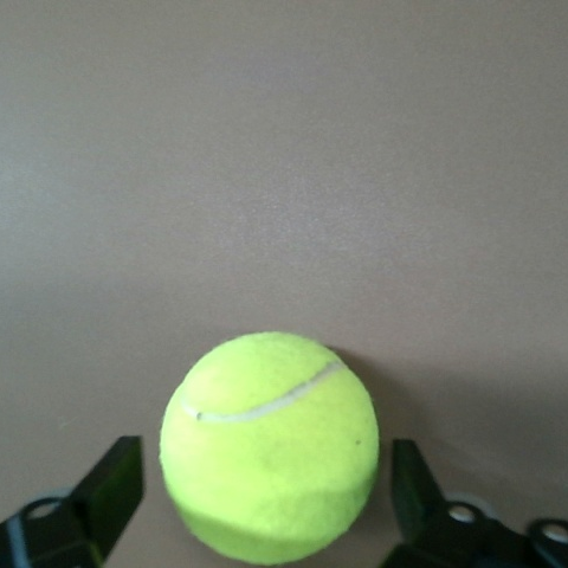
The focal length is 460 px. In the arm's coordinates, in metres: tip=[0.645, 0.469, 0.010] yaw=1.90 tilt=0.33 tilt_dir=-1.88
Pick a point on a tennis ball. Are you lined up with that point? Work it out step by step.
Tennis ball: pixel (270, 437)
Going straight down, the gripper lands at: (270, 452)
Gap right in the image ≈ 0.014 m
Gap up in the image ≈ 0.015 m
Image right, in the arm's axes = (cos(yaw), sin(yaw)) = (cos(1.90), sin(1.90)) = (-0.323, 0.946)
Image up, in the arm's axes = (-sin(yaw), cos(yaw)) = (-0.946, -0.323)
Move = gap right × image right + gap up × image up = 0.014 × (-0.323, 0.946) + 0.015 × (-0.946, -0.323) = (-0.019, 0.008) m
New position = tip + move = (0.645, 0.469) + (-0.019, 0.008) = (0.626, 0.477) m
Distance to move = √((-0.019)² + 0.008²) = 0.021 m
Lined up (within 0.02 m)? 0.021 ≥ 0.02, so no
